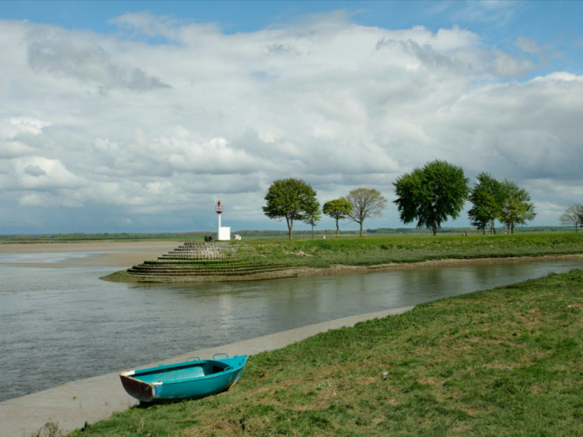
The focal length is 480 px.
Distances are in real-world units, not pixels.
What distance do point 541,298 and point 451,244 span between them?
46.0 meters

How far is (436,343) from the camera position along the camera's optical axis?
11.3 meters

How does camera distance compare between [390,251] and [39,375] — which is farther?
[390,251]

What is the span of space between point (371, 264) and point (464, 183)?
119ft

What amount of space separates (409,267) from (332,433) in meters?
40.5

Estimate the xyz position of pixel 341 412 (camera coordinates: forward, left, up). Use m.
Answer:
(8.04, -0.85, -3.29)

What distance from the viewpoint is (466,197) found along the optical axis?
75.3 m

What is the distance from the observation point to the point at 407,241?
201 ft

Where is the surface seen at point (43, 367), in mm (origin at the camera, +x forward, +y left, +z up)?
(14640, 7556, -4563)

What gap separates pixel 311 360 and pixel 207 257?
102 feet

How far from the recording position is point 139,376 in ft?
32.5

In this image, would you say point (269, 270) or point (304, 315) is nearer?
point (304, 315)

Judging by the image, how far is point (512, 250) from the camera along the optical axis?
57143 millimetres

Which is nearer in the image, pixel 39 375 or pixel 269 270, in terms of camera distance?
pixel 39 375

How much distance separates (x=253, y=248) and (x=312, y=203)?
103ft

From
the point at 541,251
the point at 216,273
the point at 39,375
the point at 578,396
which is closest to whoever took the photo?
the point at 578,396

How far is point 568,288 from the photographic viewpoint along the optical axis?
18693 mm

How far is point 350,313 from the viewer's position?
21.9 m

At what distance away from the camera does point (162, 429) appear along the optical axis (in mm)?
7936

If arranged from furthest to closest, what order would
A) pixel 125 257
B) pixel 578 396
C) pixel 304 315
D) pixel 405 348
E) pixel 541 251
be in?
pixel 125 257 → pixel 541 251 → pixel 304 315 → pixel 405 348 → pixel 578 396

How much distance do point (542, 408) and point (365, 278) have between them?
1226 inches

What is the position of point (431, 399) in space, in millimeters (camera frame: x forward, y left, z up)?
(8165, -2401, -3119)

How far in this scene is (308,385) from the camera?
9.56 m
